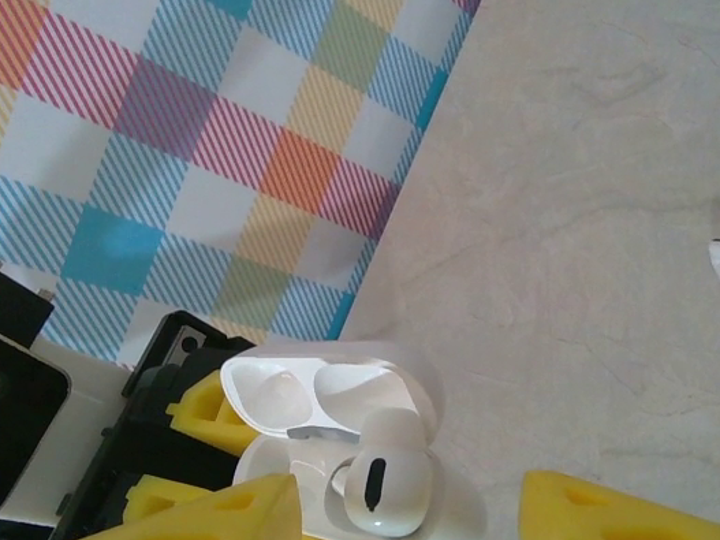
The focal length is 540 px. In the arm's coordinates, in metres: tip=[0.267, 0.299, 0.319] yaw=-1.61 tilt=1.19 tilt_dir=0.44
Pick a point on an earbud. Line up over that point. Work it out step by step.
Earbud: pixel (381, 490)
Spot straight below the gripper: (407, 499)
Error right in the image ~ -0.002 m
Error up in the image ~ 0.002 m
Image right, in the arm's axes = (cos(yaw), sin(yaw)) = (cos(-1.61), sin(-1.61)) = (-0.039, -0.999)
Image up, in the arm's axes = (-sin(yaw), cos(yaw)) = (0.999, -0.039)
Move = error right * image right + error up * image up = -0.002 * (-0.039, -0.999) + 0.002 * (0.999, -0.039) = (0.002, 0.002) m
Target = tip + move = (0.267, 0.299) + (0.002, 0.002) = (0.269, 0.301) m
Distance to move = sqrt(0.002**2 + 0.002**2) = 0.003 m
Lined up before the move (within 0.02 m)? 0.003 < 0.02, so yes
